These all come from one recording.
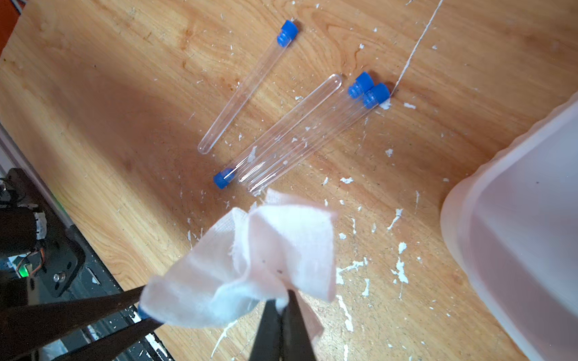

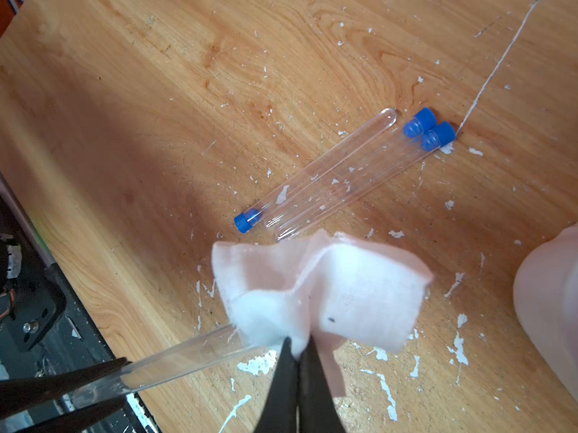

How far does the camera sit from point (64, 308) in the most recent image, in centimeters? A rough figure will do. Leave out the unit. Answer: 29
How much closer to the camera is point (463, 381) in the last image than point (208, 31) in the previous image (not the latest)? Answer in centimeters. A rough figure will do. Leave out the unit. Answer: 10
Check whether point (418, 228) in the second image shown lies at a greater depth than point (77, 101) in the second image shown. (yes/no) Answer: No
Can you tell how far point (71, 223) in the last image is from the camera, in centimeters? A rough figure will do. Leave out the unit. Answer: 29
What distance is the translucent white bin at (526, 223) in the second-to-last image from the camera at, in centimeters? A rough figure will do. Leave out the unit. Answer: 18
